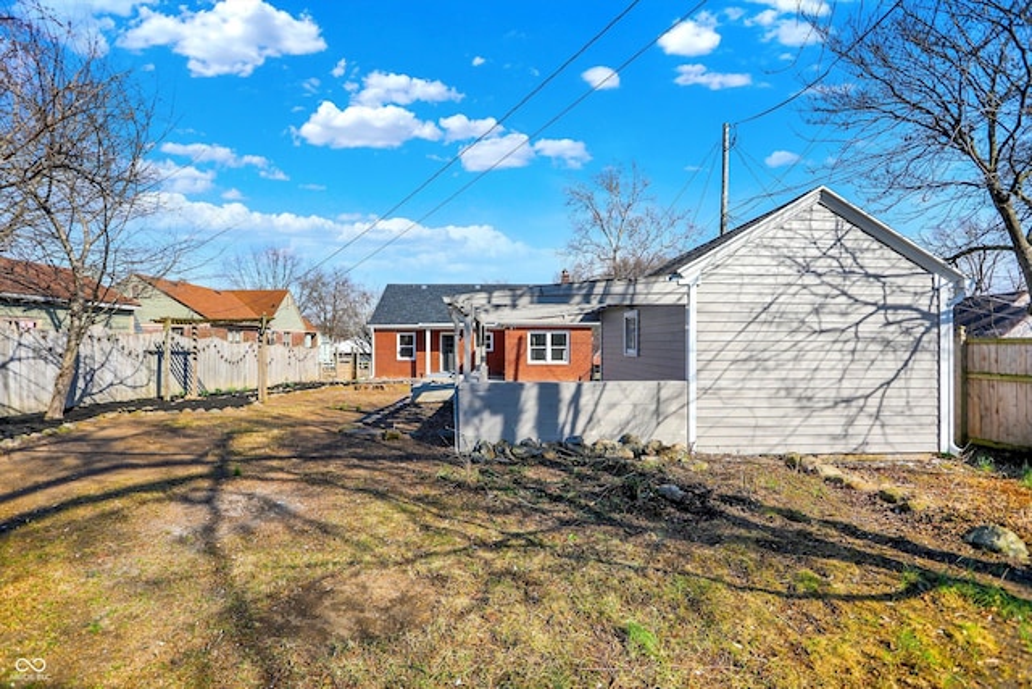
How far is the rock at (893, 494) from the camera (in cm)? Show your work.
Endpoints: (878, 491), (907, 499)
True size ~ 34.4 cm
Size in the image = sqrt((907 - 878)**2 + (499 - 491)**2) = 30 px
Focal length ~ 550 px
Depth = focal length * true size / size in the image = 550 * 34.4 / 30 = 630.7 cm
